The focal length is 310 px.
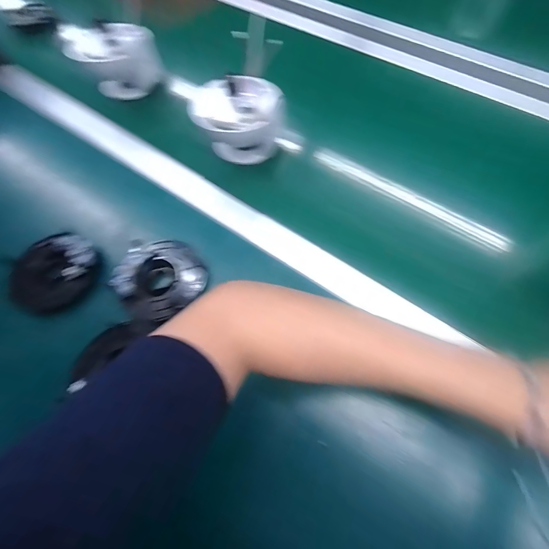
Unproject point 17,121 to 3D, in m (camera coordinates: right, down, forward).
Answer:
(-0.456, -0.281, 0.581)

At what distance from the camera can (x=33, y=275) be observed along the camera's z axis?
41.7cm

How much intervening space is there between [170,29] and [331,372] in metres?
0.953

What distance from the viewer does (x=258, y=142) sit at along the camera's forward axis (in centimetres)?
45.2

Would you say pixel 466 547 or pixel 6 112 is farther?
pixel 6 112

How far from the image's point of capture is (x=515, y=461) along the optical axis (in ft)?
1.055

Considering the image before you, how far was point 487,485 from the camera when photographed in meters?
0.336

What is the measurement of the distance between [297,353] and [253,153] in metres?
0.355

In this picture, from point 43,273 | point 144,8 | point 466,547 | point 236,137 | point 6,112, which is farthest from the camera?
point 144,8

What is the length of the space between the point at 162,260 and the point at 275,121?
24.3cm

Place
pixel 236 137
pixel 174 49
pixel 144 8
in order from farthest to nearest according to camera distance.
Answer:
pixel 174 49 → pixel 144 8 → pixel 236 137

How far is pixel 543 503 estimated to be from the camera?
295mm

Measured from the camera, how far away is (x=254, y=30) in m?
0.407

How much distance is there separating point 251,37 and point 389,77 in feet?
0.773

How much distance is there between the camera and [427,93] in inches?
18.71

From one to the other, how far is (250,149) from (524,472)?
0.506 meters

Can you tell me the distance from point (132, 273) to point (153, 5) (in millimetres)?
728

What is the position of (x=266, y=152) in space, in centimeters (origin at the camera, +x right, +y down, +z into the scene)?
(-0.9, -19.4, 47.1)

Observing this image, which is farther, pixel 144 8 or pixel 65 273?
pixel 144 8

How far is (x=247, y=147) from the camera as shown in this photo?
465 mm

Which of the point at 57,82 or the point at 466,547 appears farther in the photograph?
the point at 57,82

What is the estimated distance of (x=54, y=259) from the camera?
0.423 metres

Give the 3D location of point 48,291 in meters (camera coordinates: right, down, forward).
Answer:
(-0.268, 0.015, 0.411)
